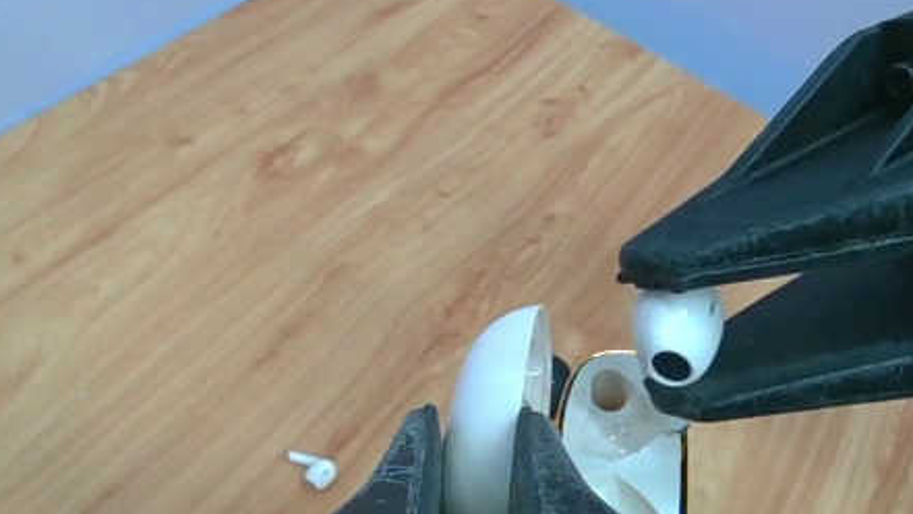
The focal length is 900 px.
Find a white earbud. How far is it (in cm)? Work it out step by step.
Position in the image: (675, 318)
Endpoints: (677, 296), (680, 385)
Span in the image = sqrt((680 - 677)^2 + (385 - 296)^2) = 89 px
True span ≈ 1.4 cm
Depth = focal length * true span / span in the image = 900 * 1.4 / 89 = 14.2 cm
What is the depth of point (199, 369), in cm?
54.7
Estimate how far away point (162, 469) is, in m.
0.503
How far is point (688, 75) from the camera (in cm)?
84.5
